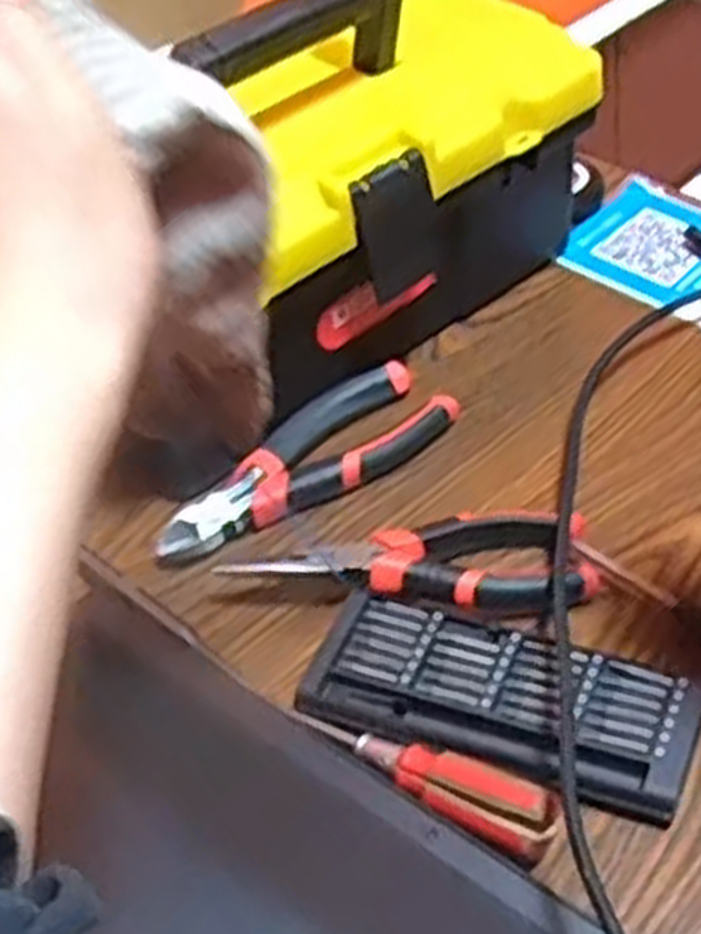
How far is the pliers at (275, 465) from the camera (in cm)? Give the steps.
Edge pixels: (159, 565), (443, 395)
Real span across the view: about 15.6 cm
Apparent span = sqrt((443 - 159)^2 + (565 - 395)^2) = 331 px
Focal length: about 1170 px
Distance from the camera = focal length * real span / apparent span = 1170 * 15.6 / 331 = 55.1 cm
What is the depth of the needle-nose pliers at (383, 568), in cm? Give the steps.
Edge pixels: (213, 575), (600, 575)
Real span across the view: about 16.8 cm
Apparent span = 600 - 213 = 387 px
Distance from the camera = focal length * real span / apparent span = 1170 * 16.8 / 387 = 50.8 cm
